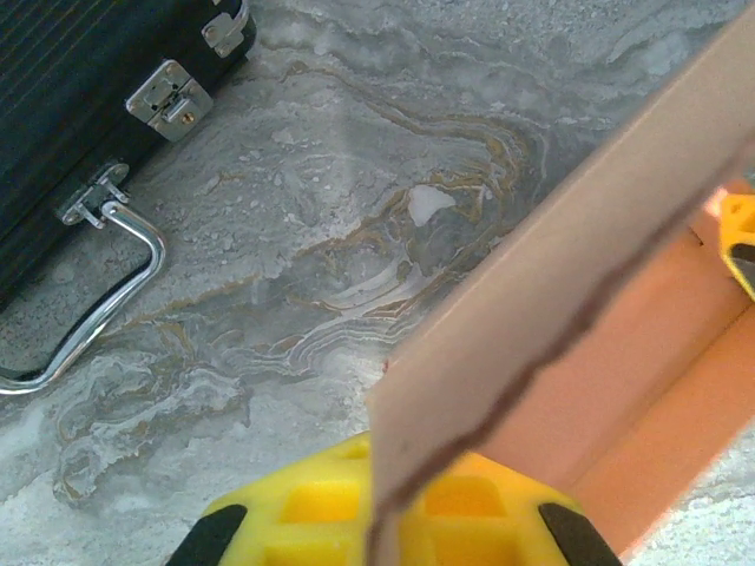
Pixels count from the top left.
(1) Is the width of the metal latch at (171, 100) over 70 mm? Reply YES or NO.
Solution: NO.
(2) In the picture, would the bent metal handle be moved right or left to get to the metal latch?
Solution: Right.
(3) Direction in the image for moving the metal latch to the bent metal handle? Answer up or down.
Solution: Down.
